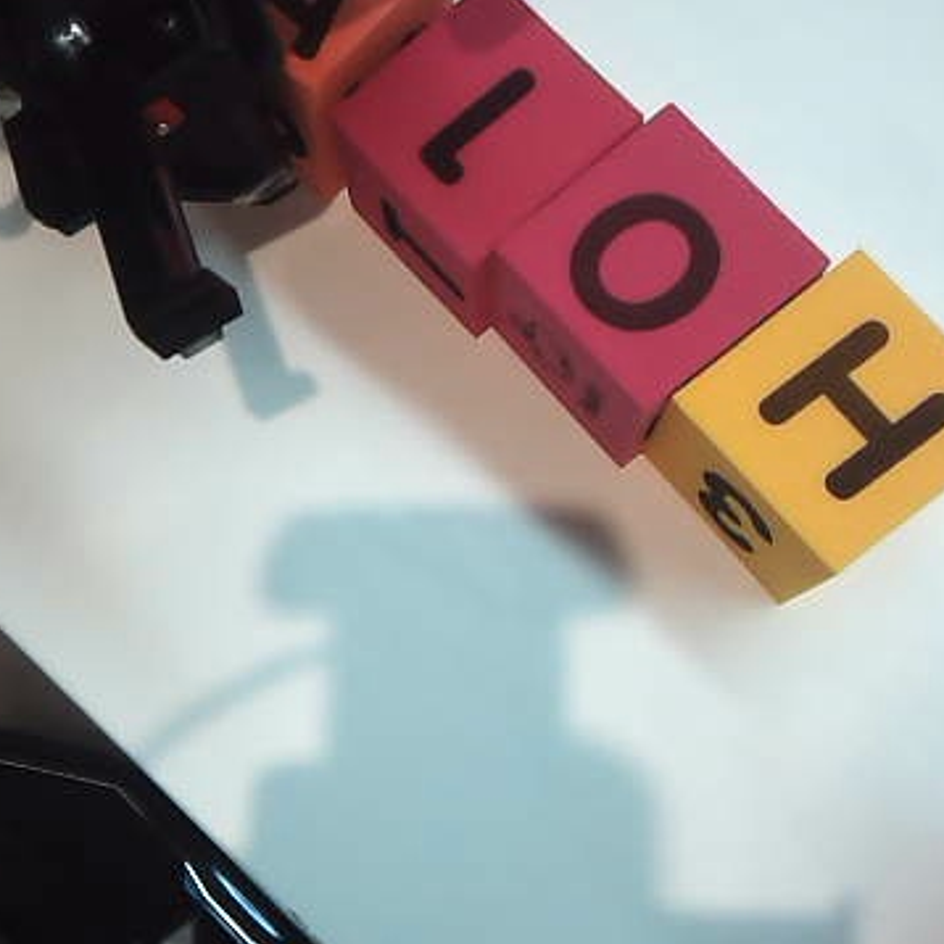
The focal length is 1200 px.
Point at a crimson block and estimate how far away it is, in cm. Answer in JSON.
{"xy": [473, 125], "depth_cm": 26.7}
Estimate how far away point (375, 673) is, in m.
0.30
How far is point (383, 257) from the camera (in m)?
0.32
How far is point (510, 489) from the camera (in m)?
0.30
